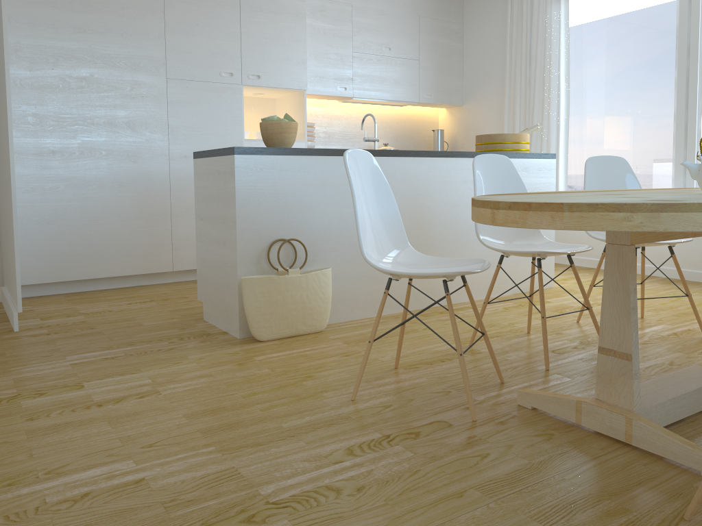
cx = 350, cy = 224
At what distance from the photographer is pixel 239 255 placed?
2.99 m

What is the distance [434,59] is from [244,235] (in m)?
3.89

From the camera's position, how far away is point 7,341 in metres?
3.02

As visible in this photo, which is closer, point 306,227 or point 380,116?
point 306,227

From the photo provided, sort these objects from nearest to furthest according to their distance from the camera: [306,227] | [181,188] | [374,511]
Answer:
[374,511]
[306,227]
[181,188]

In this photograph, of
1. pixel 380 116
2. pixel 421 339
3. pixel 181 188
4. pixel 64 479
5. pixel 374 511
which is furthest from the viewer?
pixel 380 116

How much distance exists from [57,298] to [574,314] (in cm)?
334

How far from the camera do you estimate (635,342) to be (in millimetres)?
1783

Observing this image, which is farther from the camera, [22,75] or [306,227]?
[22,75]

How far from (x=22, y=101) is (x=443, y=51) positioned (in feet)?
13.0

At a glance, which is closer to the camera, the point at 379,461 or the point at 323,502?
the point at 323,502

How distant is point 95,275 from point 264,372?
7.76 feet

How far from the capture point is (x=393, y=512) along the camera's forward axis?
1.43 metres

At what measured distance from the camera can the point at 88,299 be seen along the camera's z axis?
4.07 meters

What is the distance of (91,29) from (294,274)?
2.53 metres

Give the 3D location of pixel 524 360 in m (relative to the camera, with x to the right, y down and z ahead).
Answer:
(0.75, 0.58, 2.61)

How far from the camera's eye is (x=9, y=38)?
395 centimetres

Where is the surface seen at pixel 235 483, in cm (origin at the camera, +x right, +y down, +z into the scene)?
(-30, 67, 158)

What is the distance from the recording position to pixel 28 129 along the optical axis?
13.3 feet

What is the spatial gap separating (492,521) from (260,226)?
1.95 metres

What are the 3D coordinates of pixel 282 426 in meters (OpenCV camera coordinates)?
(-0.22, 0.65, 1.94)

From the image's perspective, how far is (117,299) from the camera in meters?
4.05

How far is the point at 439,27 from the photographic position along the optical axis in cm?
620
